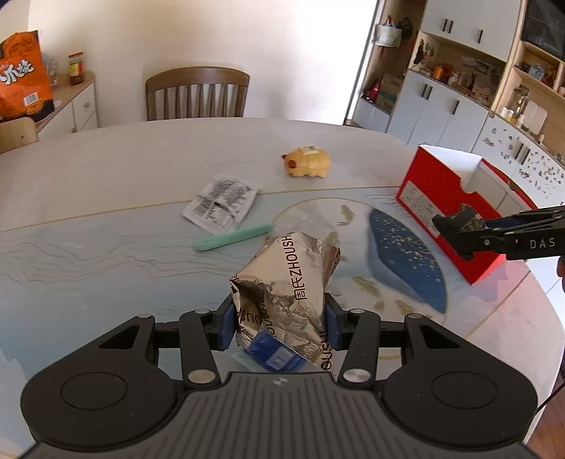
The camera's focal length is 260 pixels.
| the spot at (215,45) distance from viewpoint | 88.6 cm. |
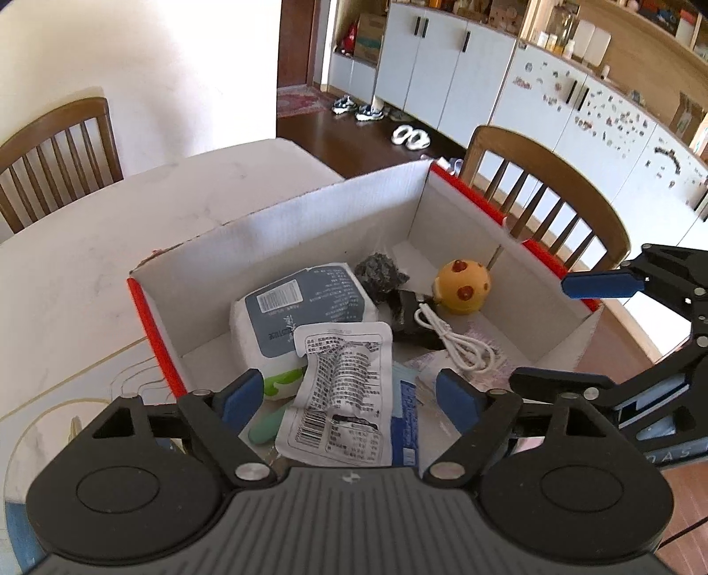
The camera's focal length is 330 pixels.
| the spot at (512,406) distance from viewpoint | 8.5 cm. |
